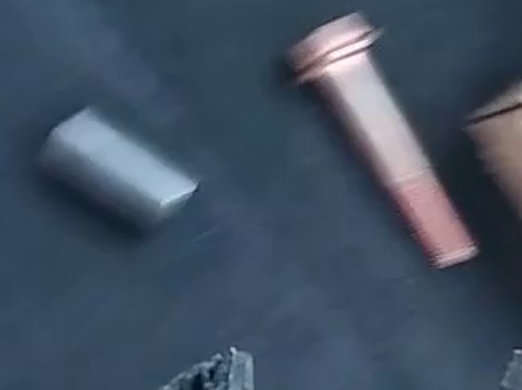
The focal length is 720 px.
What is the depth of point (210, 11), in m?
0.201
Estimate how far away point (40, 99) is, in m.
0.199
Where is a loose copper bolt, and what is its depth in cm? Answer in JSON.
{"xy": [383, 141], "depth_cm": 20.1}
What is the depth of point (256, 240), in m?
0.209
